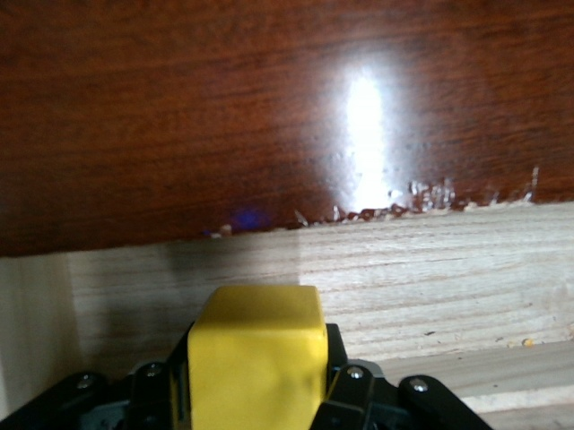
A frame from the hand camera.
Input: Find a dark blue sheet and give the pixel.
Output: I can't find the dark blue sheet in this picture.
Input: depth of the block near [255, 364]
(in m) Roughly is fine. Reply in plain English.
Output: Its depth is about 0.12 metres.
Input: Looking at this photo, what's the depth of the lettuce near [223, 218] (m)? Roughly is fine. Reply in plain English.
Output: No lettuce in view, so I can't say.
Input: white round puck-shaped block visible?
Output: no
